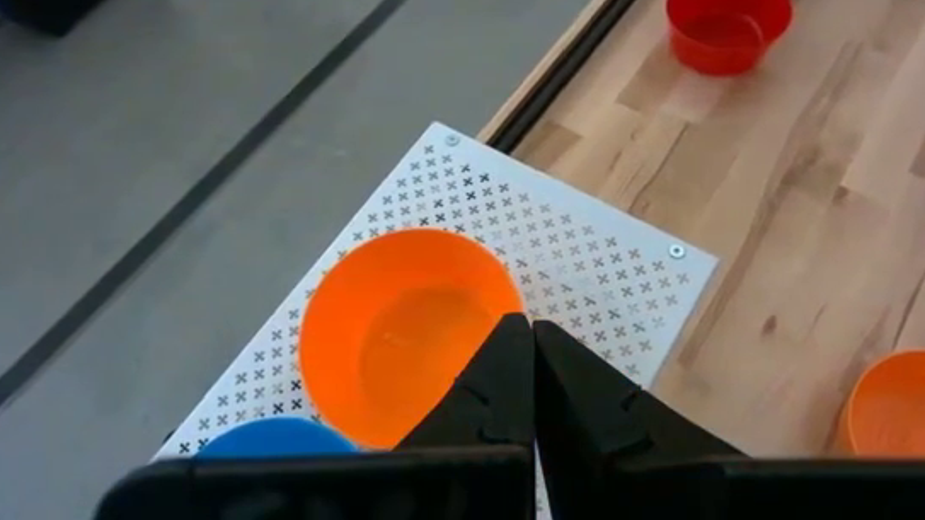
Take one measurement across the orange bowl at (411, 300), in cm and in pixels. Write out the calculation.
Physical size ≈ 11.8 cm
Edge pixels: (317, 410), (470, 241)
Size in pixels = √((470 − 317)² + (410 − 241)²) = 228 px
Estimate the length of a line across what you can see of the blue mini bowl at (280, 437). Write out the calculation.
Physical size ≈ 6.4 cm
Edge pixels: (215, 438), (344, 438)
Size in pixels = 344 − 215 = 129 px
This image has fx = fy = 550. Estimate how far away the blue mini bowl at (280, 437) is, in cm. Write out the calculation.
Distance from the camera = focal length × physical size ÷ size in pixels = 550 × 6.4 ÷ 129 = 27.3 cm
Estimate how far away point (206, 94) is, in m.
1.853
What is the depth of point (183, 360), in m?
1.408
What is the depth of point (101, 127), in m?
1.850
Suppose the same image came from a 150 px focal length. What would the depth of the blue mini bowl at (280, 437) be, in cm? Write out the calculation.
Distance from the camera = focal length × physical size ÷ size in pixels = 150 × 6.4 ÷ 129 = 7.4 cm
